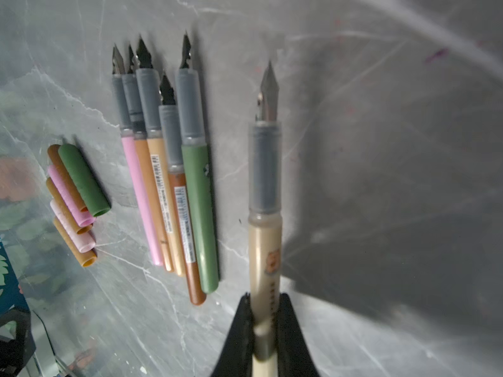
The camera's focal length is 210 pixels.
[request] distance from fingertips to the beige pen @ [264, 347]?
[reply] ~0.016 meters.
